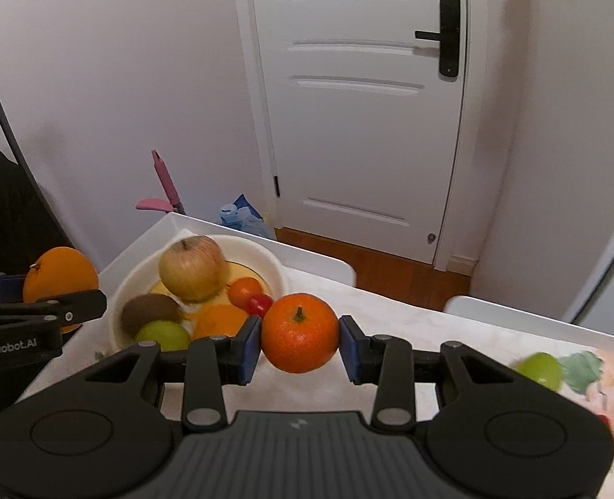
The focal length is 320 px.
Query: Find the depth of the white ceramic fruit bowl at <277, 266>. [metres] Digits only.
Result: 0.341
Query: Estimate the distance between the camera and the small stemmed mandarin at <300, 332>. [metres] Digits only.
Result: 0.124
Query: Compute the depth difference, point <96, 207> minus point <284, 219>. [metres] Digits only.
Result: -0.872
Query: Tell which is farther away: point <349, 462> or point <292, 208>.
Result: point <292, 208>
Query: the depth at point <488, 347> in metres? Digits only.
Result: 0.278
